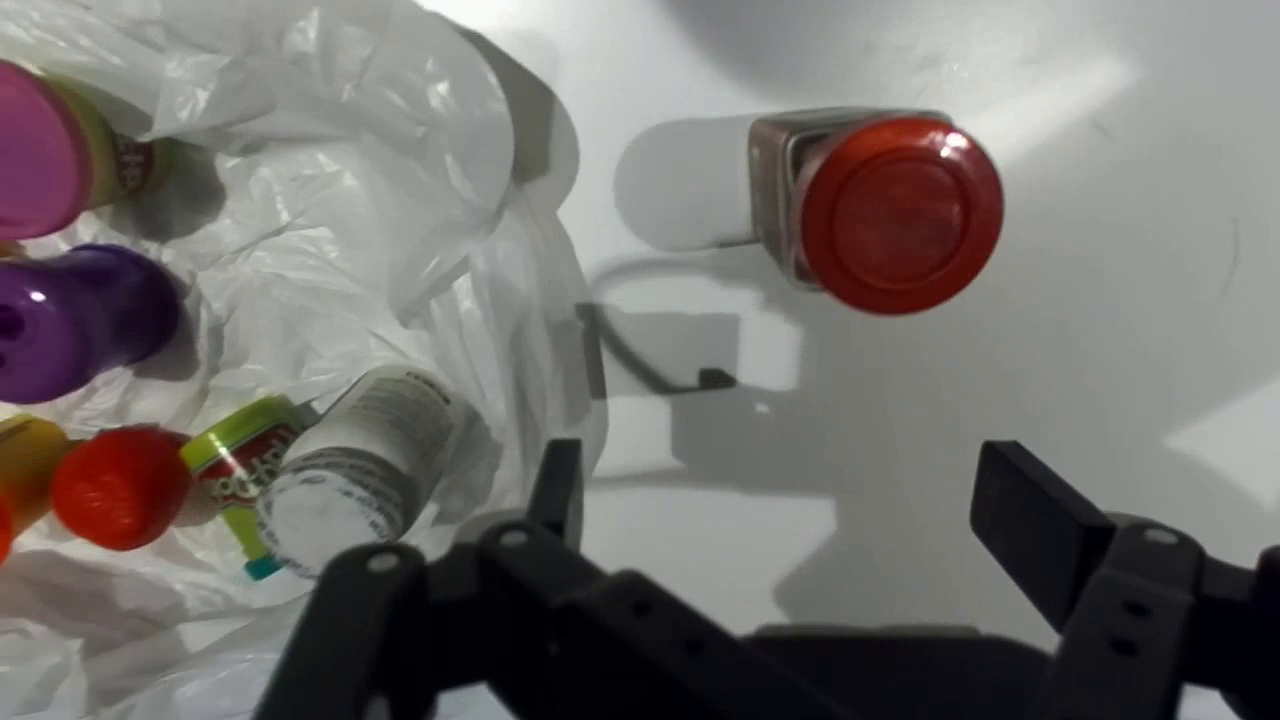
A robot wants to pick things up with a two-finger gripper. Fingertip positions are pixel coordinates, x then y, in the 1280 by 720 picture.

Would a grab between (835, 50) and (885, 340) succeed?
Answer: Yes

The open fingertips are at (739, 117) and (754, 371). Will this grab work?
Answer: No

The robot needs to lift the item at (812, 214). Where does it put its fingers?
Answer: [[792, 328], [942, 78]]

